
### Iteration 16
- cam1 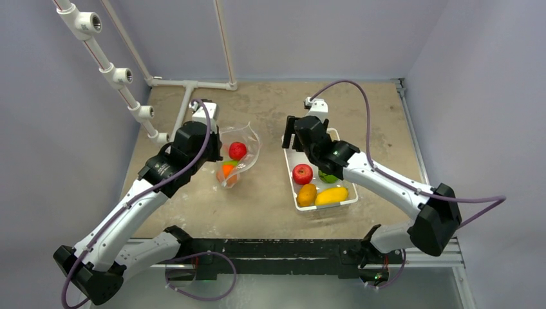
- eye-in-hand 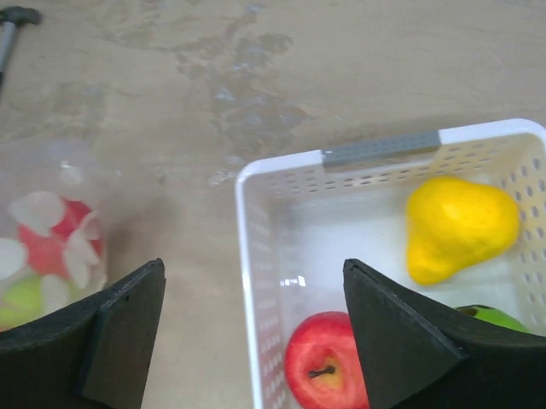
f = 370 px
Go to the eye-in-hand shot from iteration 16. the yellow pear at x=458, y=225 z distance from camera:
10 in

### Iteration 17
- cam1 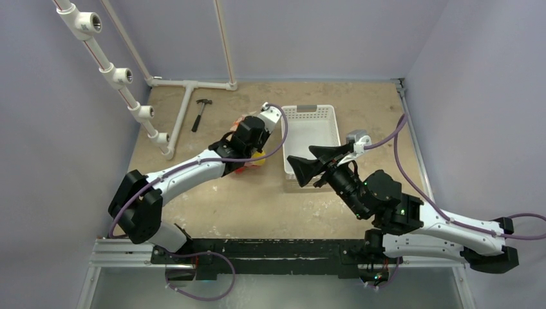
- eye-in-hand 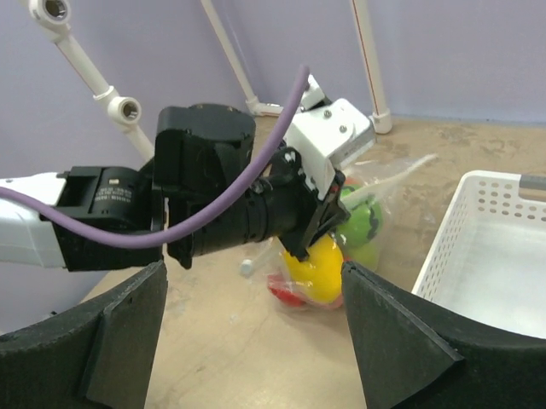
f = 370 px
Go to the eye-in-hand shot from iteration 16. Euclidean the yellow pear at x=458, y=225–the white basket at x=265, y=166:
5 in
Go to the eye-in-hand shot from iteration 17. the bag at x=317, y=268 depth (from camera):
16 in
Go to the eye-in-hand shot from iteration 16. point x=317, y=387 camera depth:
10 in
